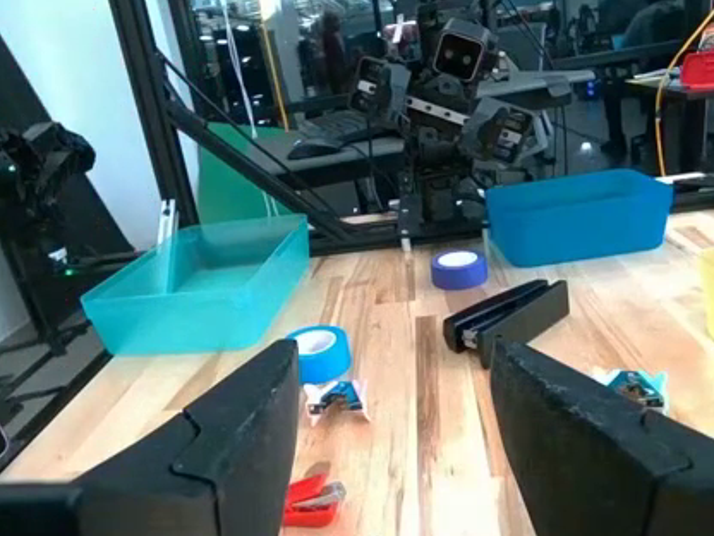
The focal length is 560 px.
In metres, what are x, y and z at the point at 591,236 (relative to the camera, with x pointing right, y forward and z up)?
(0.256, 0.609, 0.035)

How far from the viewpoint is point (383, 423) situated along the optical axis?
1.333 feet

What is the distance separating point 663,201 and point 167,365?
0.543 metres

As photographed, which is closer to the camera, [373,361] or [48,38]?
[373,361]

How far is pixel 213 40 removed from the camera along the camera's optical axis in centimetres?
361.3

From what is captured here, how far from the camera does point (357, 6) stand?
3.495 m

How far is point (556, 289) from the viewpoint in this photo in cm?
50.0

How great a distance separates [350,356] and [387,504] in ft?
0.609

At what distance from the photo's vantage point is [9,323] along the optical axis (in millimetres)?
2828

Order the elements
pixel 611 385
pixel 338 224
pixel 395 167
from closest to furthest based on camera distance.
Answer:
pixel 611 385 < pixel 338 224 < pixel 395 167

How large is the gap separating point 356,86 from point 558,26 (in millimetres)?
3531

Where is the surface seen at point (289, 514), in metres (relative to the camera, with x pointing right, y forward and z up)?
(-0.040, 0.329, -0.146)

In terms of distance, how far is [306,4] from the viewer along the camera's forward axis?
3.514 metres

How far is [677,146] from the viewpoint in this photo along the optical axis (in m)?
3.006

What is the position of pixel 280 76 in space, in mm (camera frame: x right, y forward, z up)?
(-503, 3652, 1263)

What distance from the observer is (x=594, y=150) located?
3534mm

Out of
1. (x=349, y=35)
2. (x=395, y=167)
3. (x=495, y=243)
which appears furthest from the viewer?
(x=349, y=35)

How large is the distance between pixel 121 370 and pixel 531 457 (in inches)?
20.91

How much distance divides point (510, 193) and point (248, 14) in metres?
3.370

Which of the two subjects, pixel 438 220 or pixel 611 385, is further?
pixel 438 220

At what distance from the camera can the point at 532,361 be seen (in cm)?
9.4

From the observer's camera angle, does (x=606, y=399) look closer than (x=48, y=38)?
Yes

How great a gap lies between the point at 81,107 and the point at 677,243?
340.8cm
